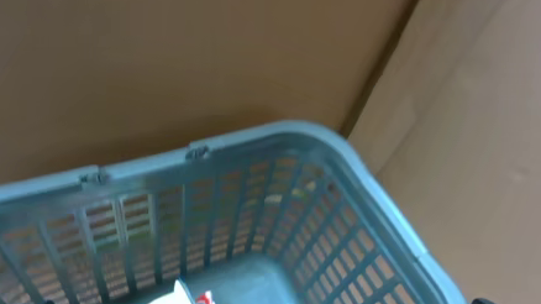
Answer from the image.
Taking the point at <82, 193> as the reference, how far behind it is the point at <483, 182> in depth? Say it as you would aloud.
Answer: Nine inches.
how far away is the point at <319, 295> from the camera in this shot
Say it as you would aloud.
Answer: Twenty-one inches.
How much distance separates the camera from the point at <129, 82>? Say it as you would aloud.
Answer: Fifteen inches.
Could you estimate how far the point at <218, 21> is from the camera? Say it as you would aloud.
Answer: Fifteen inches.
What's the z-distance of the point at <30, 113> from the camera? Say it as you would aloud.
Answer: Fourteen inches.
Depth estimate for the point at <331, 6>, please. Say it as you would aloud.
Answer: Seventeen inches.
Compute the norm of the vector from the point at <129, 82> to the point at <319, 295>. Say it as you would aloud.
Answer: Fourteen inches.
